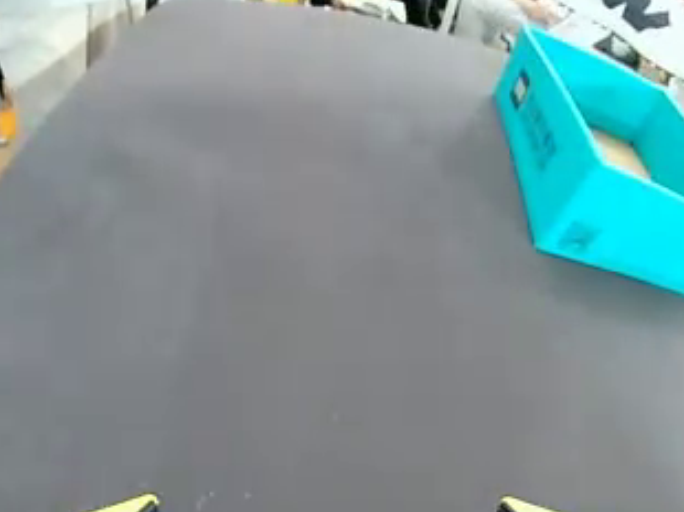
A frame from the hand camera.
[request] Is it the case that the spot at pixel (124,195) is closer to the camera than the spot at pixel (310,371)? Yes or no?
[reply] No.
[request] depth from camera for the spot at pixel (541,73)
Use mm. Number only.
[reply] 547
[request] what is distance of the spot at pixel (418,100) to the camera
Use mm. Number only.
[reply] 664
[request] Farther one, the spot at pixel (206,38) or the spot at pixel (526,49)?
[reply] spot at pixel (206,38)
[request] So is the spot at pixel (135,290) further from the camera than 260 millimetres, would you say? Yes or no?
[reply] Yes.
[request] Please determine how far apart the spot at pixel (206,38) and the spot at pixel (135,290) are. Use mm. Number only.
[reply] 525
